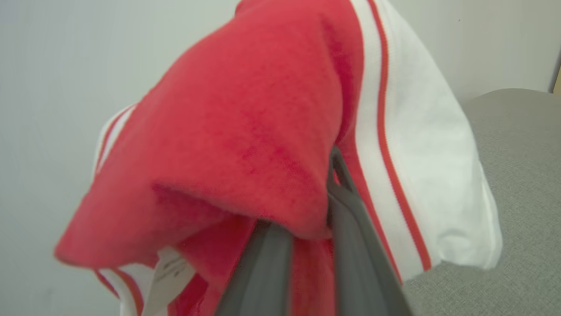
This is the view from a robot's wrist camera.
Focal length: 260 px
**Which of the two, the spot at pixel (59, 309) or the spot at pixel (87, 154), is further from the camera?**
the spot at pixel (59, 309)

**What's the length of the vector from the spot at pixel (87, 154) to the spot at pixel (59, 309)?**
around 40.0 centimeters

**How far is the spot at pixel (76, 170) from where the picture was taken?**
around 44.9 centimeters

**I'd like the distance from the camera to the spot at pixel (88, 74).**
around 38.1 centimeters

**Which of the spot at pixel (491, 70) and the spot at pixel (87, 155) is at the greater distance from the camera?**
the spot at pixel (491, 70)

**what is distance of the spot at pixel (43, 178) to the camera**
around 43.7 centimeters

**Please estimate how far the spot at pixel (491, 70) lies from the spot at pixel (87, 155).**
around 93.5 centimeters

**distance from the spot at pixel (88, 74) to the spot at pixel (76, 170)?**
around 16.7 centimeters

